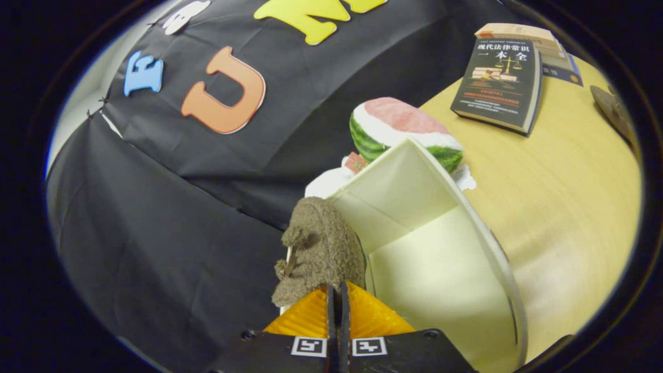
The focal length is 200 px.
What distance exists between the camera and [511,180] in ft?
0.67

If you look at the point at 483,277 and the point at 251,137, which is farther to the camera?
the point at 251,137

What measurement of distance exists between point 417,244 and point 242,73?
0.73 metres

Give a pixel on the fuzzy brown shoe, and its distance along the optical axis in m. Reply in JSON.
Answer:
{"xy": [320, 251], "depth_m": 0.150}

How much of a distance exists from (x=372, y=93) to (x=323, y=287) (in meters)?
0.62

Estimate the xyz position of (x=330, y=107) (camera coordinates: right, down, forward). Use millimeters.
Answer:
(-7, -289, 597)

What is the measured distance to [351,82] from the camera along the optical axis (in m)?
0.54

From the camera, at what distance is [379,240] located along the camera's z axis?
0.28m

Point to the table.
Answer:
(571,179)

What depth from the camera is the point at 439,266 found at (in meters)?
0.20

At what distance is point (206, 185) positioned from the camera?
77.7 centimetres

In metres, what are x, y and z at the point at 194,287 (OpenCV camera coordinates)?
(-0.568, 0.451, 0.561)

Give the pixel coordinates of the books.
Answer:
(502, 83)

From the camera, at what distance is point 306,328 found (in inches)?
3.04

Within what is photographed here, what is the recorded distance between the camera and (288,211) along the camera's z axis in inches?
35.30

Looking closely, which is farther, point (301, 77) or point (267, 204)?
point (267, 204)

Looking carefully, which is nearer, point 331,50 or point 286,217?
point 331,50

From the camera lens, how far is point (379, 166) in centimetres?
18.9

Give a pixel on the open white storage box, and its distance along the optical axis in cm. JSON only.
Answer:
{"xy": [440, 261], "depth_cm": 20.7}

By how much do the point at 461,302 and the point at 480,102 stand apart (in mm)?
382

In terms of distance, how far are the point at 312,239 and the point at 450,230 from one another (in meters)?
0.18
